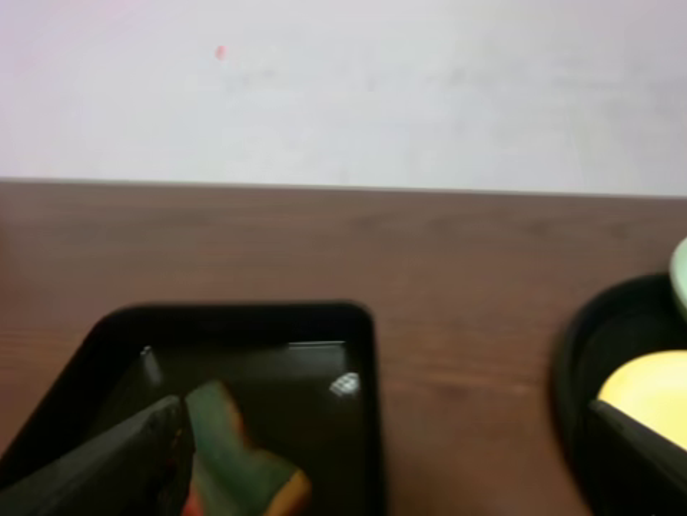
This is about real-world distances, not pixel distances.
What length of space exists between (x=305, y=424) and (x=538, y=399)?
158 mm

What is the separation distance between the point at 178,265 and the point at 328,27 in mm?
301

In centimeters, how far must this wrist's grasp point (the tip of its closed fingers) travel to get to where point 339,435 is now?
20.6

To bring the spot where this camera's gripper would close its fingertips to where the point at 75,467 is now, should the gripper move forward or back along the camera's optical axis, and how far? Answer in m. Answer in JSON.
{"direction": "back", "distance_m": 0.026}

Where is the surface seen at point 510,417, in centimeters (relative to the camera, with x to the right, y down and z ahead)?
(10.9, 10.5, 29.6)

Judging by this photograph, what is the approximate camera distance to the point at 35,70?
589 mm

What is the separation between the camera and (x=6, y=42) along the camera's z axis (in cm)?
57.6

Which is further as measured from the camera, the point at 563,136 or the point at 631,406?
the point at 563,136

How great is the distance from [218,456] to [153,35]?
49.0 centimetres

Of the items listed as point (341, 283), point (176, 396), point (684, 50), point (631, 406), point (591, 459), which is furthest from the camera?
point (684, 50)

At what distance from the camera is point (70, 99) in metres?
0.60

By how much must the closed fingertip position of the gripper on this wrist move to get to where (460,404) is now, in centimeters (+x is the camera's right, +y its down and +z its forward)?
(7.1, 6.5, 21.2)

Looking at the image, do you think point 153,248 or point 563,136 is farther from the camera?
point 563,136

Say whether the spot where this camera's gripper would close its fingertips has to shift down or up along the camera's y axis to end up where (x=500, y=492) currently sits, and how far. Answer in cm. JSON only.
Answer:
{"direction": "down", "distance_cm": 9.7}

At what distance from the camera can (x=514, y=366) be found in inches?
13.17

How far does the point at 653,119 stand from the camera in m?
0.53

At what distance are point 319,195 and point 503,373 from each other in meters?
0.35

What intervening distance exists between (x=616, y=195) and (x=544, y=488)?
1.536 ft

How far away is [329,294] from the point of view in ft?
1.38

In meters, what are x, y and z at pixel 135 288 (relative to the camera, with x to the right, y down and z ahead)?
(-0.187, 0.028, 0.436)

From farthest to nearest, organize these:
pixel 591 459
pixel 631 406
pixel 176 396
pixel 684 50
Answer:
pixel 684 50, pixel 176 396, pixel 631 406, pixel 591 459

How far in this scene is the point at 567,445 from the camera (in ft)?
0.89

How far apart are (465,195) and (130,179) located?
0.45 meters

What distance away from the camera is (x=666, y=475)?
0.210ft

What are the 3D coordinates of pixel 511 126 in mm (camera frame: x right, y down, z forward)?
(205, -159, 549)

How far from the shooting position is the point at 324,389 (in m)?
0.32

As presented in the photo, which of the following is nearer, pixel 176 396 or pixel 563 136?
pixel 176 396
